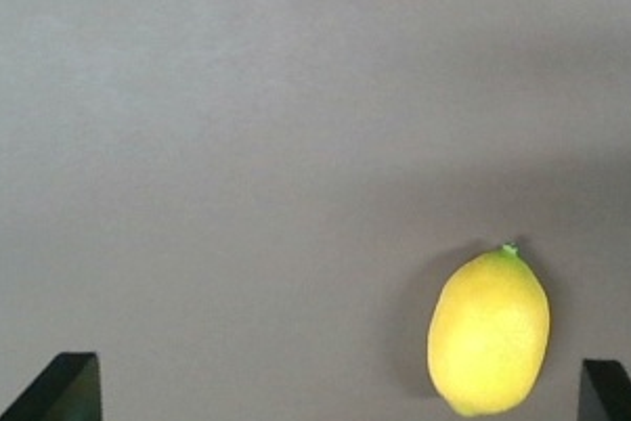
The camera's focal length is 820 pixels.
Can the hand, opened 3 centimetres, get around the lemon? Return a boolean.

false

